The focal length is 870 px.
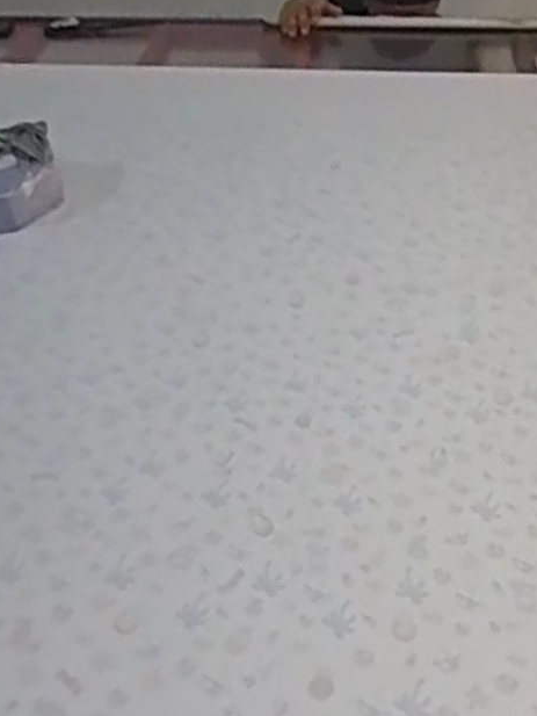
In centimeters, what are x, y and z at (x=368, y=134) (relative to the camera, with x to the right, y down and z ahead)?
(19.4, -43.0, 169.1)

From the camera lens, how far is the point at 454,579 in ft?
2.79

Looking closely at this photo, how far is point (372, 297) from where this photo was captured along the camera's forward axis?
123.5 cm

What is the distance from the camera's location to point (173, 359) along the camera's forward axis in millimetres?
1158

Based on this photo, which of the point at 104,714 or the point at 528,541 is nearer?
the point at 104,714

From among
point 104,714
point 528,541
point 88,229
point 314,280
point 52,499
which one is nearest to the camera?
point 104,714

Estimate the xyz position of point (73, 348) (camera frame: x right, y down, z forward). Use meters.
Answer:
(-0.262, -0.011, 1.212)

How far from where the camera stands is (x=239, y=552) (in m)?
0.90

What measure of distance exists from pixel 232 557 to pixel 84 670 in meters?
0.18

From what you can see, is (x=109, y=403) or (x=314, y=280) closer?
(x=109, y=403)

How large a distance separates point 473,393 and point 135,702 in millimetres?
540

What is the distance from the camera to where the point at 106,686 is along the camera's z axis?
79.3 cm

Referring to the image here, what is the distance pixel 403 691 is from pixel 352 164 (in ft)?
3.46

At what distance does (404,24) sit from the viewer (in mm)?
2269

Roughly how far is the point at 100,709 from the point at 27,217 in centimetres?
89.8

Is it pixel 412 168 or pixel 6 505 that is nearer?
pixel 6 505

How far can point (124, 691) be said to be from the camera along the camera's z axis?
2.588 feet

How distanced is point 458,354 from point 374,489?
0.26 m

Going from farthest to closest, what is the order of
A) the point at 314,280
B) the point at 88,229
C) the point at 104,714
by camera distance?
the point at 88,229, the point at 314,280, the point at 104,714

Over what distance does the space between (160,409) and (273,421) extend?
5.58 inches

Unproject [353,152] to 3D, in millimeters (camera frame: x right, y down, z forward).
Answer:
(158, -378, 1625)

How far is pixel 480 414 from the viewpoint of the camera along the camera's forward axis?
1037mm

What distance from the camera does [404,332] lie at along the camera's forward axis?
1.18m
